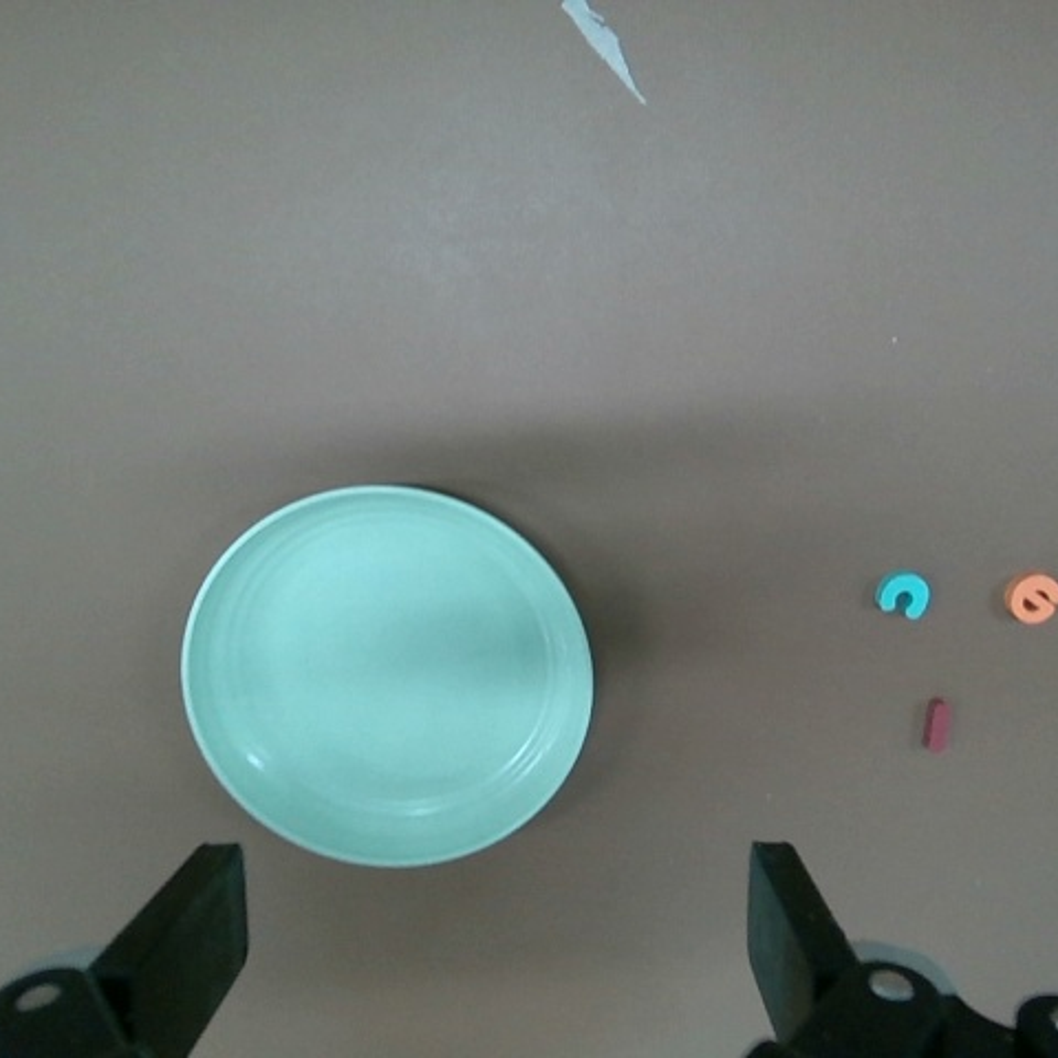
1. Determine whether the green plate at (x=386, y=651) is narrower than 10 centimetres. True or false?
false
2. Could you estimate how far the green plate at (x=386, y=651) is from the camera in cm? A rough figure will do. Don't use digits.
forty-three centimetres
